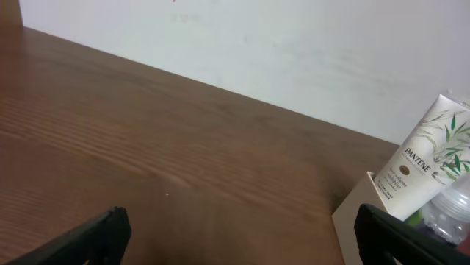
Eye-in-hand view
How much farther forward along the gripper's pointing direction is the Pantene tube @ [428, 163] than the fingertips?
A. 22.5 cm
B. 13.3 cm
B
Which way should the end effector shift to line up with the Pantene tube @ [428, 163], left or right?
A. left
B. right
B
